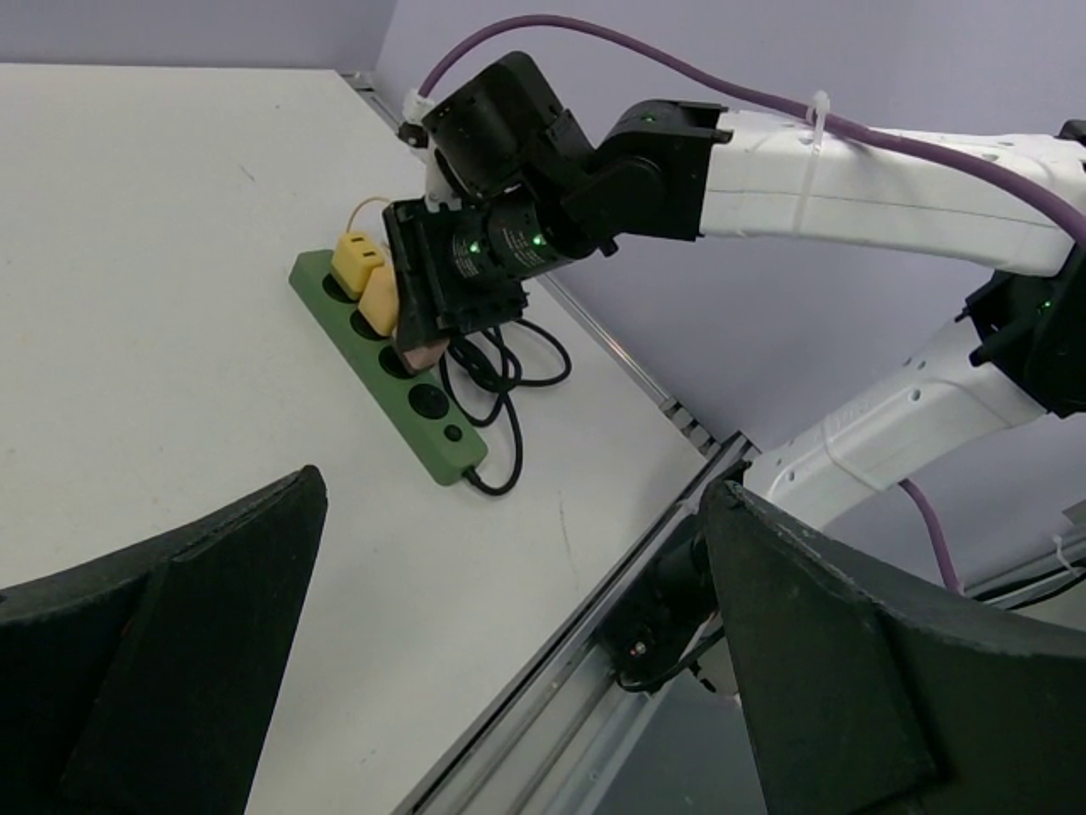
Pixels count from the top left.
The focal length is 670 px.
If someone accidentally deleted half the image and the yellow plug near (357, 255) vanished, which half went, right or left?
Left

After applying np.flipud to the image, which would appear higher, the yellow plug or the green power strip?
The green power strip

